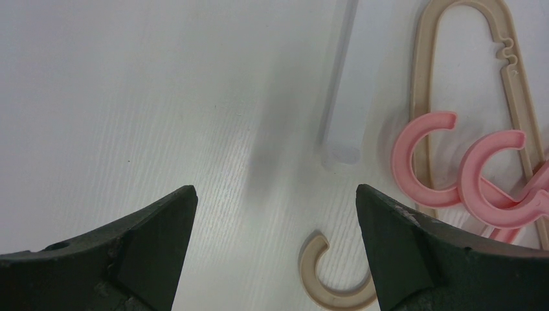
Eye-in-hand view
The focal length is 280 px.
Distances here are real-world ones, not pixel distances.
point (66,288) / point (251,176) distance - 193mm
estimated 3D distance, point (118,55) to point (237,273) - 222mm
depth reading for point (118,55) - 247mm
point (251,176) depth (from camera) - 249mm
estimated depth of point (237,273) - 253mm
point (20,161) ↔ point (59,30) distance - 124mm
